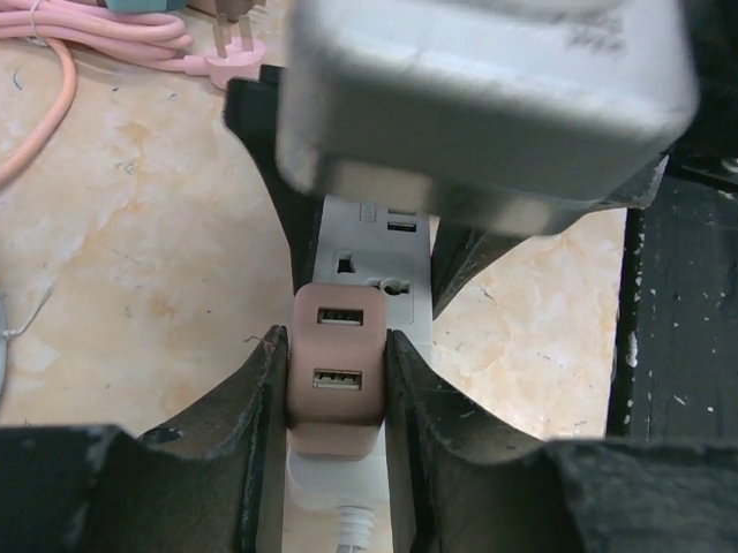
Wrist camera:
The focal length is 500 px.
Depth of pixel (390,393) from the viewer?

The camera is 11.7cm from pixel (390,393).

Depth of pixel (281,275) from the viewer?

The camera is 24.2cm from pixel (281,275).

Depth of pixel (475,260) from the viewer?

The camera is 17.3cm from pixel (475,260).

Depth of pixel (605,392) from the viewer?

The camera is 23.5cm from pixel (605,392).

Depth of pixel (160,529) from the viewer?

The camera is 4.0cm from pixel (160,529).

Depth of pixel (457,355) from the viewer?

The camera is 23.4cm from pixel (457,355).

